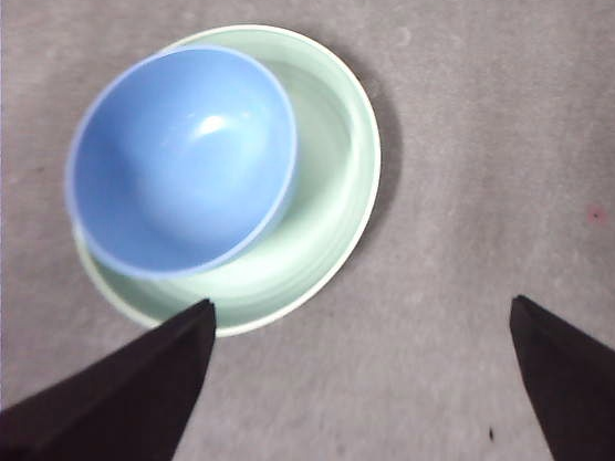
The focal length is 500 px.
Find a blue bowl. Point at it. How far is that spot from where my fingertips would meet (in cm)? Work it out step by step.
Where the fingertips would meet: pixel (366, 313), depth ≈ 12.3 cm
Blue bowl: pixel (180, 165), depth ≈ 33.9 cm
Ahead = object depth − fingertip depth = 33.9 − 12.3 = 21.6 cm
Right of the fingertips ≈ -12.5 cm
Down from the fingertips ≈ -4.9 cm
Straight-line distance = √(ahead² + right² + down²) = √(21.6² + (-12.5)² + (-4.9)²) = 25.4 cm
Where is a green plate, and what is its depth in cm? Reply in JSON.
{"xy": [271, 279], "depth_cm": 30.4}
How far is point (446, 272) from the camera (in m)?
0.293
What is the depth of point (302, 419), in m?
0.283
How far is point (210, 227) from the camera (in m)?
0.321
